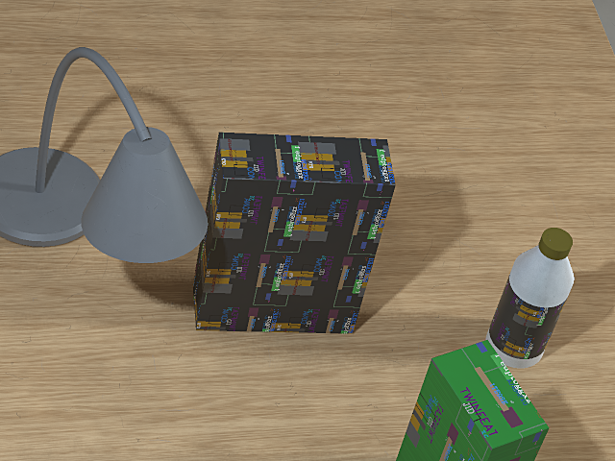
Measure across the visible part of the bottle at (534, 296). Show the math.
Actual size ≈ 5.8 cm
Opposite edges: (506, 285), (562, 308)
Apparent size = √((562 - 506)² + (308 - 285)²) = 61 px
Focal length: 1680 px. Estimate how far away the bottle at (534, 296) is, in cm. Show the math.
Distance = focal length × actual size / apparent size = 1680 × 5.8 / 61 = 159.7 cm
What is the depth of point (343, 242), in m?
1.580
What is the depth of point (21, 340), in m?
1.617
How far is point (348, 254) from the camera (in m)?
1.593
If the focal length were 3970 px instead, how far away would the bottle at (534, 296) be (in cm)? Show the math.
Distance = focal length × actual size / apparent size = 3970 × 5.8 / 61 = 377.5 cm
